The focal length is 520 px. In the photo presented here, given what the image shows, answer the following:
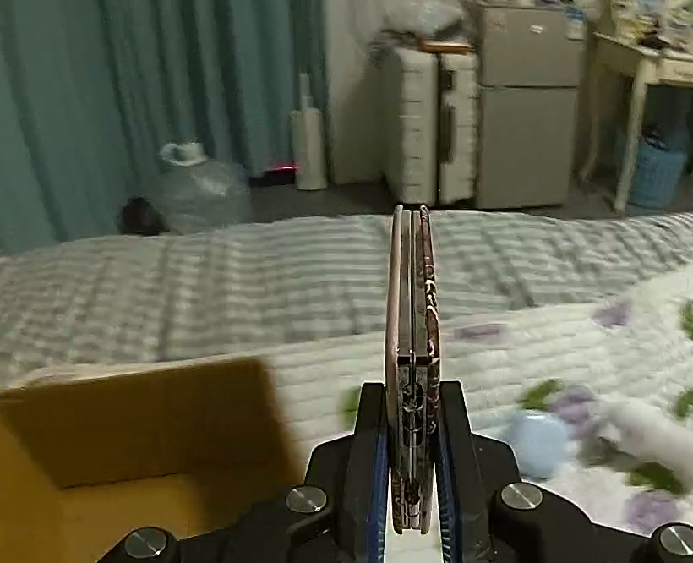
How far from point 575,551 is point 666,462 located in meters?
0.35

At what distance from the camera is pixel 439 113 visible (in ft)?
5.72

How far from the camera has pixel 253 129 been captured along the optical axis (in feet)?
7.20

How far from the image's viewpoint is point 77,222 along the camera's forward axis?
1.66 meters

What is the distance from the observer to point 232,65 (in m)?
2.01

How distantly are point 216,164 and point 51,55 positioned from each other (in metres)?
0.72

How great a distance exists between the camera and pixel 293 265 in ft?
1.66

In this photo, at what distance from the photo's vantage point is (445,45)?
1623 millimetres

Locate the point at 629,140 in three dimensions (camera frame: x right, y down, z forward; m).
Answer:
(1.116, -0.562, 1.797)

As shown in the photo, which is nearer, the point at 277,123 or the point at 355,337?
the point at 355,337

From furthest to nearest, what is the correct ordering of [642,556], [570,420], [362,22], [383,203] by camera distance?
[383,203]
[362,22]
[570,420]
[642,556]

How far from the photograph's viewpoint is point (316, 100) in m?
2.13

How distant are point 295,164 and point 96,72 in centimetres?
98.1

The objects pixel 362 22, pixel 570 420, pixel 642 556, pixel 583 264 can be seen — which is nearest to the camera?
pixel 642 556

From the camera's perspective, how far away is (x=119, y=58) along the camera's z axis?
1911 millimetres

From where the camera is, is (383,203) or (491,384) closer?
(491,384)

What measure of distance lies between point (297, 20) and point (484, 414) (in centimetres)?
201.2

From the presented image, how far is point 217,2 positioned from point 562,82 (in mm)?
1415

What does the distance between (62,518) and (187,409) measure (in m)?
0.15

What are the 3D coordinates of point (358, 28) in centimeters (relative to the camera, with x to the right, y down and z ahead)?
(3.0, -102.5, 193.8)

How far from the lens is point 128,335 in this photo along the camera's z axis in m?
0.45

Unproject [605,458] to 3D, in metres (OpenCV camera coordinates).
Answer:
(0.204, 0.145, 0.363)

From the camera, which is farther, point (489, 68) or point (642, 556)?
point (489, 68)
